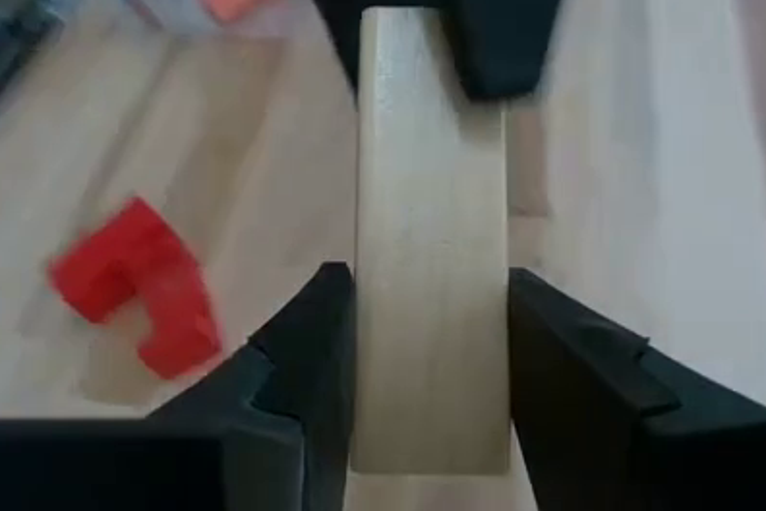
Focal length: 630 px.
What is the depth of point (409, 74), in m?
0.105
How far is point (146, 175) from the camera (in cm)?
38.4
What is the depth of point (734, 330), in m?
0.243
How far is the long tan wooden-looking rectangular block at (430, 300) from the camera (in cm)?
10.1
